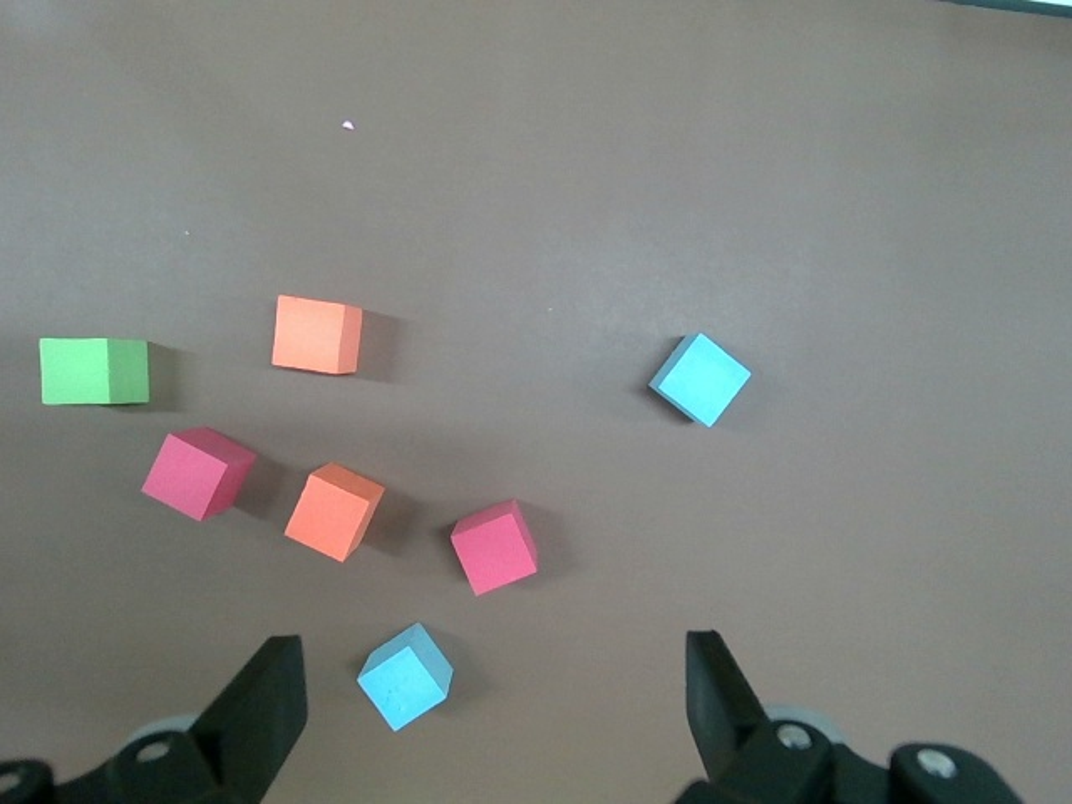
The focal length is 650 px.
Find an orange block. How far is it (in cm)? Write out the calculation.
Pixel: (337, 503)
Opposite edges: (316, 548), (352, 472)
Size in pixels = √((352 - 316)² + (548 - 472)²) = 84 px
Physical size ≈ 7.5 cm
Distance from the camera = focal length · physical size / size in pixels = 650 · 7.5 / 84 = 58.0 cm
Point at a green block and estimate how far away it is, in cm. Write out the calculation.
Pixel: (84, 369)
Opposite edges: (94, 339), (94, 402)
Size in pixels = 402 - 339 = 63 px
Physical size ≈ 5.6 cm
Distance from the camera = focal length · physical size / size in pixels = 650 · 5.6 / 63 = 57.8 cm
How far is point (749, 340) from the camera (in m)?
0.620
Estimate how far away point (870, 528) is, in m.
0.632
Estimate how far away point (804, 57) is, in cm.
59.9
